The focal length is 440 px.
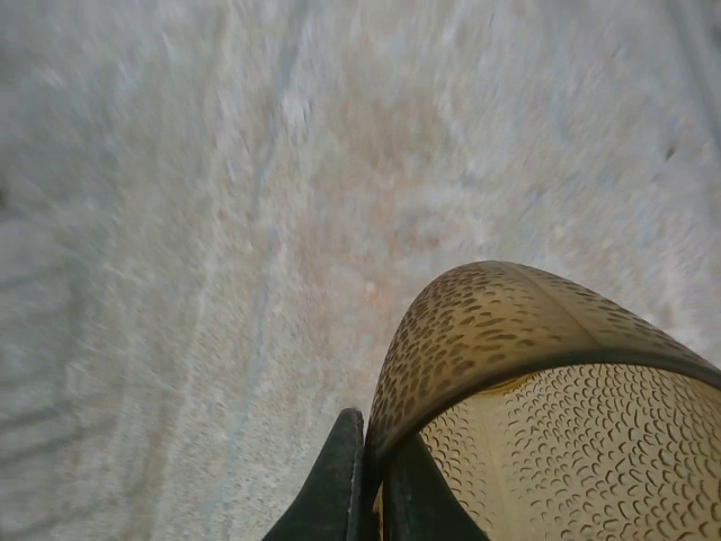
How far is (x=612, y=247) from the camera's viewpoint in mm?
205

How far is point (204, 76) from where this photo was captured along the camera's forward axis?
20.5 centimetres

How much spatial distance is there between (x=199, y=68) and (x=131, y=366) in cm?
14.0

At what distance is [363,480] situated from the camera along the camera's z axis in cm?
7.6

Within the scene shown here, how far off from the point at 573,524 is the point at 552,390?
3.4 centimetres

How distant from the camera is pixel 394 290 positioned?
198 mm

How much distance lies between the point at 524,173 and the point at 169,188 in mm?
164

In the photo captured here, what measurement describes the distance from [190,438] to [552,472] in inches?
5.70

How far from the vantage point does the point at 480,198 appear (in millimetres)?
205

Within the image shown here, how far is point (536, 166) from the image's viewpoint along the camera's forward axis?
20.7 cm

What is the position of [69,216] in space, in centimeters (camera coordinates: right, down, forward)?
(-13.3, -2.4, 19.6)

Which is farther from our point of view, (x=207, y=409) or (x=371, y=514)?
(x=207, y=409)

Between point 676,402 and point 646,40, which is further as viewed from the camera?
point 646,40

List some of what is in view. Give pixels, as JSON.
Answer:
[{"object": "amber-brown cup", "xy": [530, 373]}]

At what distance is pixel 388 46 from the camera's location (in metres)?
0.211

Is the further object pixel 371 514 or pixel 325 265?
pixel 325 265

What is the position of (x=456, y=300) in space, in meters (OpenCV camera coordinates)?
(0.022, 0.007, 0.105)

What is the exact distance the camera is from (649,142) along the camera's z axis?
0.211m
